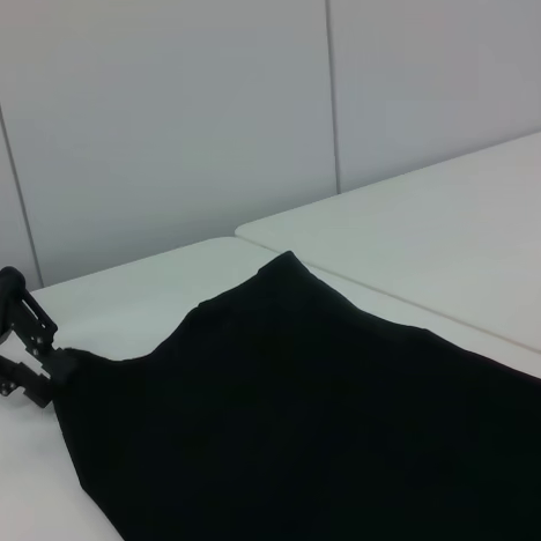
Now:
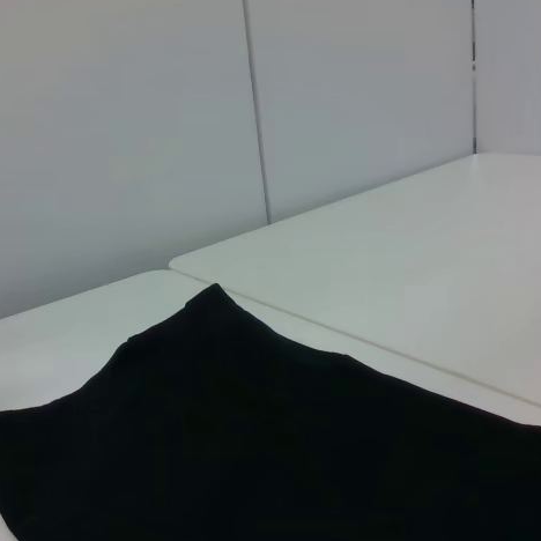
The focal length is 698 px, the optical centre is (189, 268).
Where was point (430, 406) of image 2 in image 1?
[516, 384]
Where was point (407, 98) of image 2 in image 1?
[491, 65]
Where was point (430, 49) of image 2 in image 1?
[518, 13]
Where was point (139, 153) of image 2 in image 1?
[210, 117]
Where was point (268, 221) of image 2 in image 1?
[338, 190]
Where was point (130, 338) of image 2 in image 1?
[200, 303]
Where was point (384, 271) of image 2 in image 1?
[463, 244]
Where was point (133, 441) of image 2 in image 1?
[206, 404]
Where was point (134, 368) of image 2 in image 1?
[205, 332]
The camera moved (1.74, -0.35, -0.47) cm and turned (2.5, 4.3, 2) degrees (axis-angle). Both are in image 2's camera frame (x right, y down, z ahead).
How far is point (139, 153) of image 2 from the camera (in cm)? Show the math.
In image 1: (210, 117)
Lens distortion: small
Without the rotation = (210, 117) rotated by (-2.5, -4.3, -2) degrees = (153, 149)
Shift in x = 153 − 139 = 14 px
Pixels from centre = 153 − 189 = -36 px
Depth = (focal length × move right − pixels from centre × move ahead) ÷ shift = (698 × 1.74 − (-36) × (-0.47)) ÷ 14 = (1214.52 − 16.92) ÷ 14 = 1197.6 ÷ 14 = 85.5 cm
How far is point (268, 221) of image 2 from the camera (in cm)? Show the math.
In image 1: (338, 190)
Lens distortion: small
Without the rotation = (338, 190) rotated by (-2.5, -4.3, -2) degrees = (281, 217)
Shift in x = 281 − 268 = 13 px
Pixels from centre = 281 − 189 = 92 px
Depth = (focal length × move right − pixels from centre × move ahead) ÷ shift = (698 × 1.74 − 92 × (-0.47)) ÷ 13 = (1214.52 − (-43.24)) ÷ 13 = 1257.76 ÷ 13 = 96.8 cm
